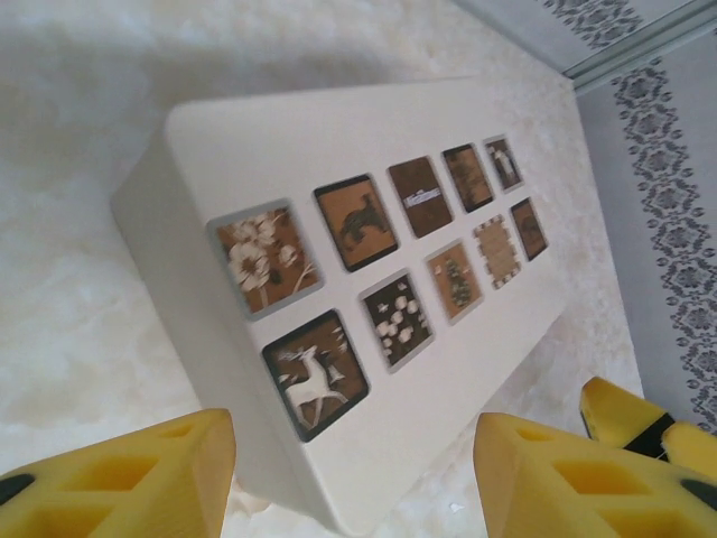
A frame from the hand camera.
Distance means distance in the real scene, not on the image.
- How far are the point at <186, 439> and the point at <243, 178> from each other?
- Approximately 11.3 centimetres
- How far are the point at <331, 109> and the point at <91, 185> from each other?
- Approximately 12.1 centimetres
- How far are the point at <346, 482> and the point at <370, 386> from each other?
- Approximately 3.8 centimetres
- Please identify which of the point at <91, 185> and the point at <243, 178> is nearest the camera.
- The point at <243, 178>
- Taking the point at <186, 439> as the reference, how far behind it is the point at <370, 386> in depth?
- Approximately 11.0 centimetres
